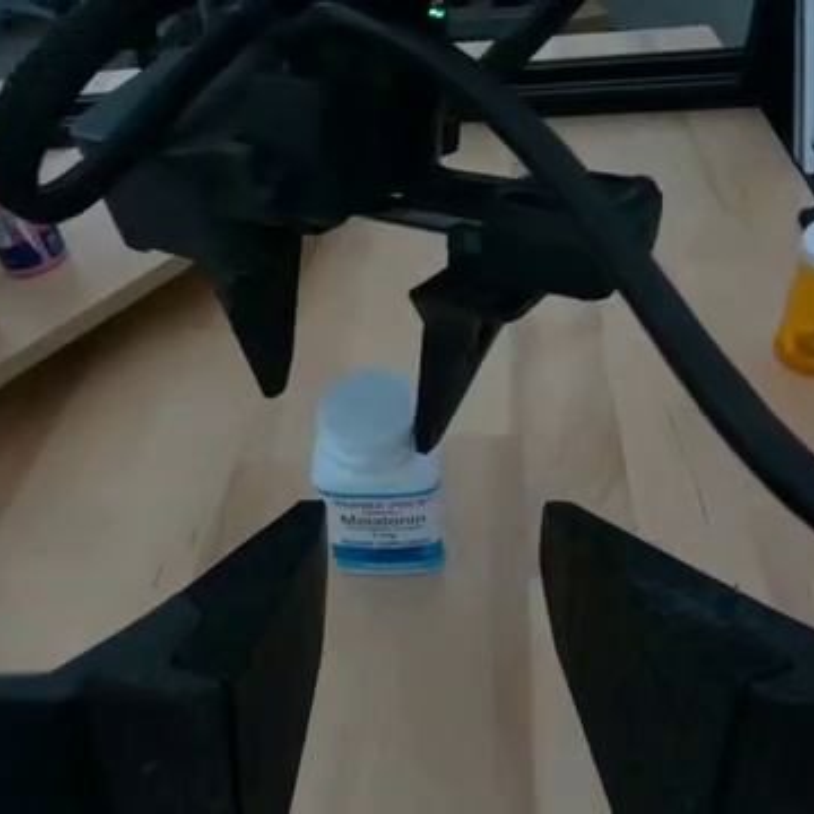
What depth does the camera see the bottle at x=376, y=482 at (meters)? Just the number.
0.269
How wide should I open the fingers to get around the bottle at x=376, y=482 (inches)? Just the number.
1.8
